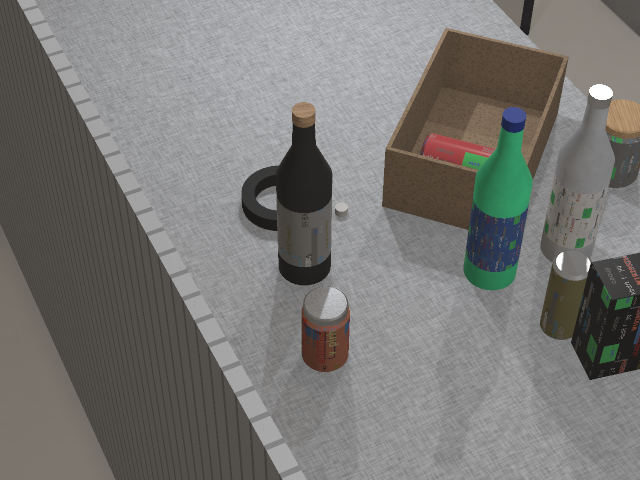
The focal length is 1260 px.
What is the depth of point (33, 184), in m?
2.17
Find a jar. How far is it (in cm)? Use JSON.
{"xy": [325, 329], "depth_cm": 162.1}
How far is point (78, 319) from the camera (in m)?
2.23
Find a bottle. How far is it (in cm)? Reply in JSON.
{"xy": [499, 209], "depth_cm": 166.9}
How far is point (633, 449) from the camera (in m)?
1.61
